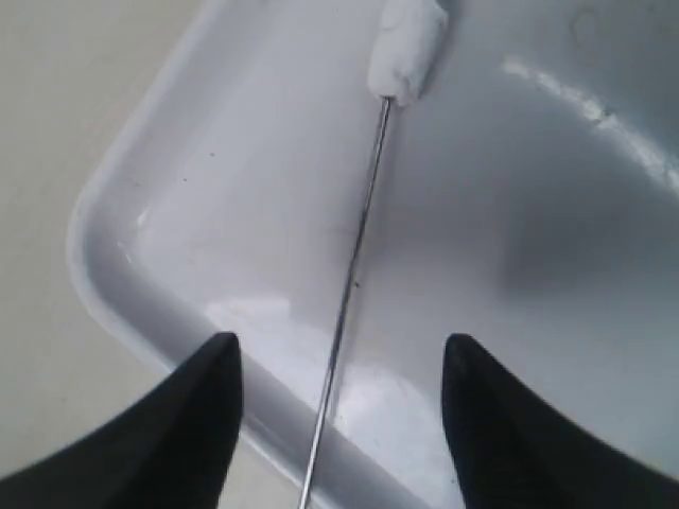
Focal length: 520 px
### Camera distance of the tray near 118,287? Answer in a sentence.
The distance from the camera to the tray near 118,287 is 16.7 centimeters.

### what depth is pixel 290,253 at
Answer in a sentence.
The distance from the camera to pixel 290,253 comes out to 16.5 centimeters.

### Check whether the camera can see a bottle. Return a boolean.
False

